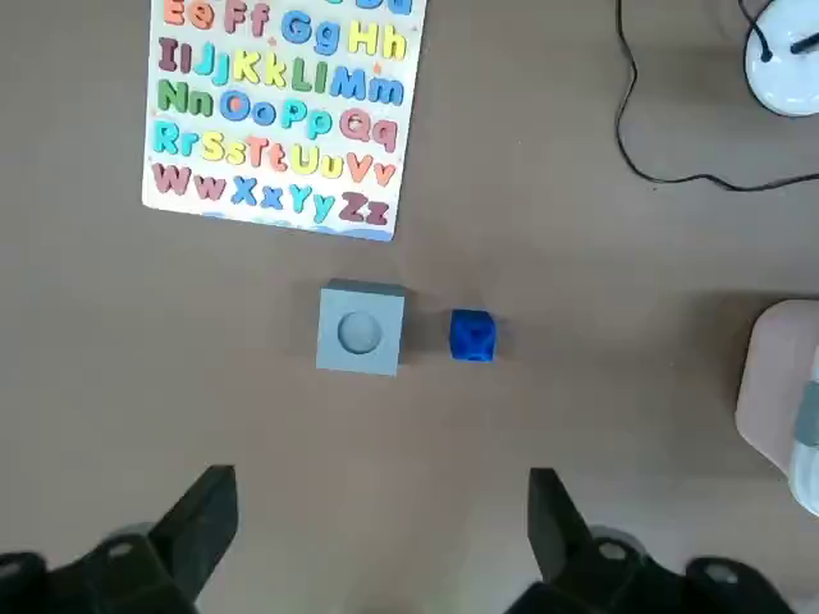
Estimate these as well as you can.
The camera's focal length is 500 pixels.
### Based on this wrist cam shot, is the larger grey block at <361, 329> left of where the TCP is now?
yes

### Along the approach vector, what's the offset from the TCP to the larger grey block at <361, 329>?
The axial distance from the jaws to the larger grey block at <361, 329> is 39.5 cm.

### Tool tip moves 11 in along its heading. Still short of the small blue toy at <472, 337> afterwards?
yes

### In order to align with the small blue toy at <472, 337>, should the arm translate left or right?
From the hand's current position, the small blue toy at <472, 337> is to the right.

